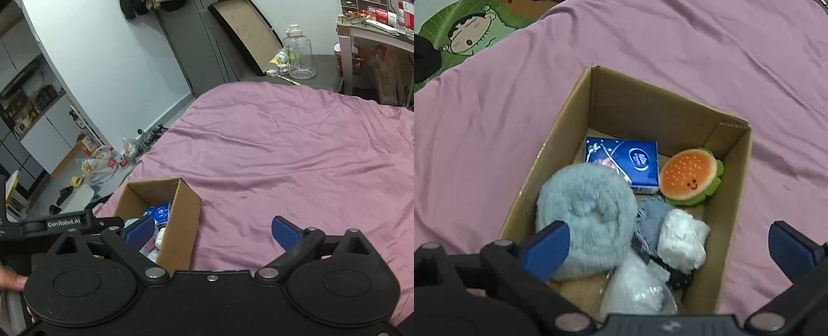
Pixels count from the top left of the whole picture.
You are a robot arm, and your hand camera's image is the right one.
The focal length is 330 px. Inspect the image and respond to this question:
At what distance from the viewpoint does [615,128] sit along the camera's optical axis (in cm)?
33.7

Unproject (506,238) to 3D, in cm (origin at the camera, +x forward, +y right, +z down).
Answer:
(21.1, -7.8, 4.7)

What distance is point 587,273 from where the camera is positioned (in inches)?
9.79

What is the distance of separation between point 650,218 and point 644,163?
0.188 feet

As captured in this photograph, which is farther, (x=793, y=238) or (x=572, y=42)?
(x=572, y=42)

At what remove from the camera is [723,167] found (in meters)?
0.295

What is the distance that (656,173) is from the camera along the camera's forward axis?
31.3 cm

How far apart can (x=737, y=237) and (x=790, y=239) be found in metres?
0.214

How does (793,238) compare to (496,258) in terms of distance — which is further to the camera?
(793,238)

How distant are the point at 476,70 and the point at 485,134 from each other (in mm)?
94

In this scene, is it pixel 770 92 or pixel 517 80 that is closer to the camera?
pixel 517 80

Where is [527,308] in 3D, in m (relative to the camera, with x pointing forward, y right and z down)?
(0.071, -0.023, 0.033)

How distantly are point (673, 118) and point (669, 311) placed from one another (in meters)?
0.166

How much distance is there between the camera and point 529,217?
24.1 cm

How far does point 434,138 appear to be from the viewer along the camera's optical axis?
12.57 inches

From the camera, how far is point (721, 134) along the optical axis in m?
0.287

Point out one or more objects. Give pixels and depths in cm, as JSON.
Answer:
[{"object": "bed", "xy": [808, 80], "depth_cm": 44.0}, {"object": "burger plush", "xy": [691, 176], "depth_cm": 29.7}, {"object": "fluffy blue plush", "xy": [585, 205], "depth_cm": 24.4}, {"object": "cardboard box", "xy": [737, 187], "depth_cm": 24.9}]

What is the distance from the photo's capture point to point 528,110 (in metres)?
0.352
